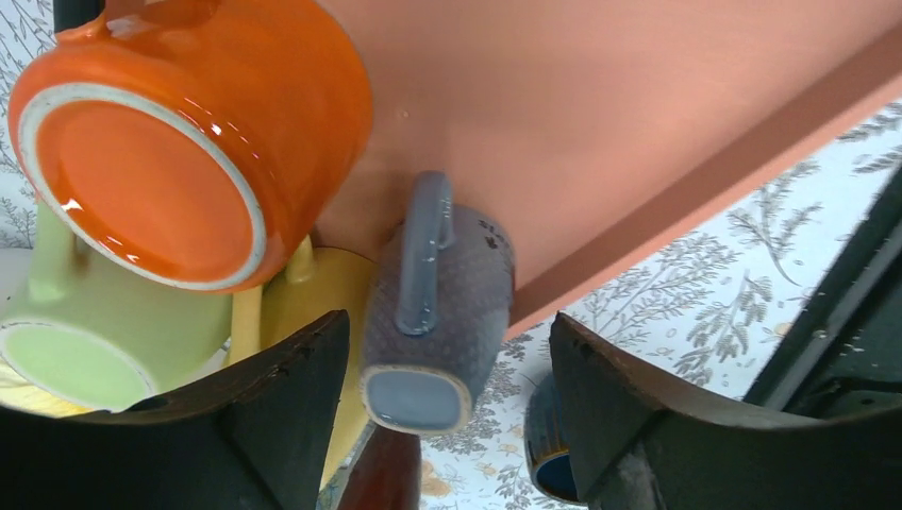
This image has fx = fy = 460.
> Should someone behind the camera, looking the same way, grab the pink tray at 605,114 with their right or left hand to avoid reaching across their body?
right
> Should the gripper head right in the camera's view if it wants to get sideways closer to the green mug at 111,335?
no
